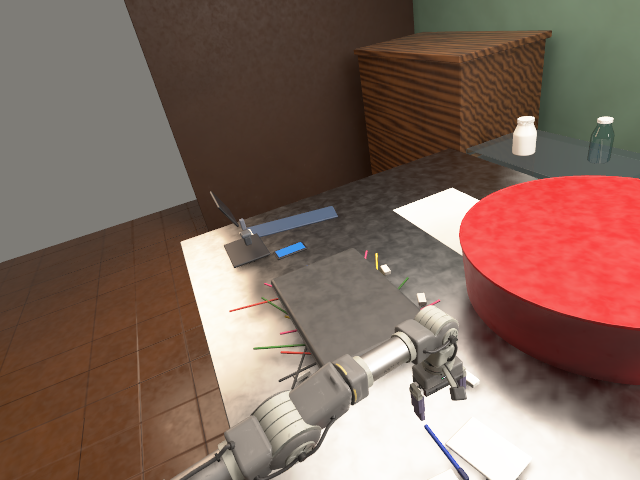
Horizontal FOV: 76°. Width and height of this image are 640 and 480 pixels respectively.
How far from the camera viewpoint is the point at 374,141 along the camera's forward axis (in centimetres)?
360.3

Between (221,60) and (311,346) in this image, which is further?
(221,60)

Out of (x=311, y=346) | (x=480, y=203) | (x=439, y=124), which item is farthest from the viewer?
(x=439, y=124)

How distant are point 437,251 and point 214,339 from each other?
95.6 cm

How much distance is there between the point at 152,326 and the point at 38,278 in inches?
67.16

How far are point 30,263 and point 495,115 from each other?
4.362m

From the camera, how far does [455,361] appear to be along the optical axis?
0.851 meters

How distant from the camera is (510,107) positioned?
102.24 inches

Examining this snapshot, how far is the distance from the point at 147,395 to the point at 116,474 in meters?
0.448

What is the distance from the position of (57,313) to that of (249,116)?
7.180 feet

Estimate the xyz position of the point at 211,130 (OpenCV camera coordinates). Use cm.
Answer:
(-89.2, -90.0, 338.1)

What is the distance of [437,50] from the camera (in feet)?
8.411

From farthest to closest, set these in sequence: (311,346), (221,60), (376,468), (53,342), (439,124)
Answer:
(221,60)
(53,342)
(439,124)
(311,346)
(376,468)

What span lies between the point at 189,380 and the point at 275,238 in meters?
1.019

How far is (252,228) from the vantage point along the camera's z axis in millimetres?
2182

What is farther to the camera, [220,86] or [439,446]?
[220,86]

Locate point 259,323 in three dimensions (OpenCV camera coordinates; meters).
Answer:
(-0.225, 0.311, 1.530)

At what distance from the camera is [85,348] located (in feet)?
9.139

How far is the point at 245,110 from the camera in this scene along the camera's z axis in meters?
3.422

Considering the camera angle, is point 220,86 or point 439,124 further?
point 220,86

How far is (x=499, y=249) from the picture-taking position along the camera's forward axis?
128.9 centimetres

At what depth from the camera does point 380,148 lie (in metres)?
3.546

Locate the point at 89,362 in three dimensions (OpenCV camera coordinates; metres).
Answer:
(-1.489, 0.791, 2.656)
